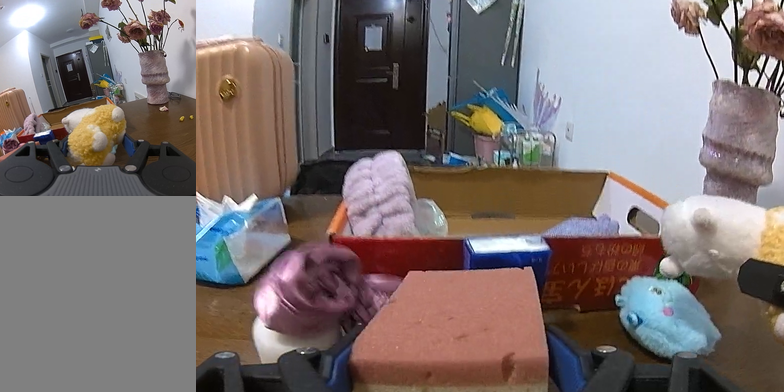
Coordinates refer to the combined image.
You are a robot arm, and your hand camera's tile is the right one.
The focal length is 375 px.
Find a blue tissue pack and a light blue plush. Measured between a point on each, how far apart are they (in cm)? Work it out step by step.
Blue tissue pack: at (507, 251), depth ≈ 23.4 cm
Light blue plush: at (665, 316), depth ≈ 23.3 cm
Difference in the image plane ≈ 12.6 cm
Depth difference = 23.4 - 23.3 = 0.1 cm
Total distance = sqrt(difference in the image plane^2 + depth difference^2) = sqrt(12.6^2 + 0.1^2) = 12.6 cm
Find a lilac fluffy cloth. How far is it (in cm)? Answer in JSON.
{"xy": [377, 197], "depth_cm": 29.0}
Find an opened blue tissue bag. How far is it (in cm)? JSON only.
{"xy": [220, 242], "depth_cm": 30.3}
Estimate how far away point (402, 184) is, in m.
0.290
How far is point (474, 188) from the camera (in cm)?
47.9
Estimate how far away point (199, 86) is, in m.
0.353
